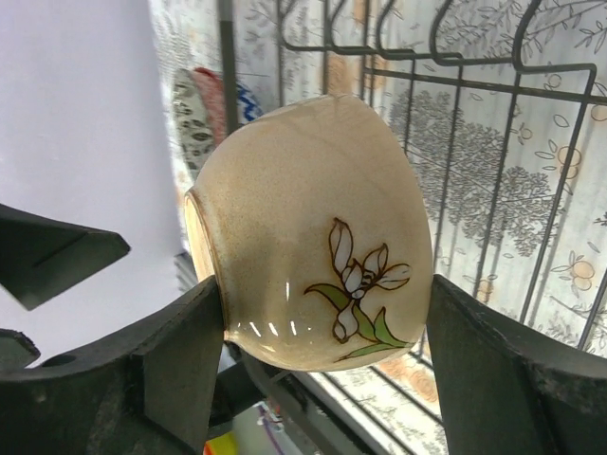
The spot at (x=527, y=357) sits 0.071 m from the camera.
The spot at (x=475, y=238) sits 0.252 m from the camera.
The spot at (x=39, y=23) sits 0.541 m from the camera.
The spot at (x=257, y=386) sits 0.564 m from the camera.
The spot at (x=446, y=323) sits 0.115 m from the camera.
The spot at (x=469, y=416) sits 0.097 m from the camera.
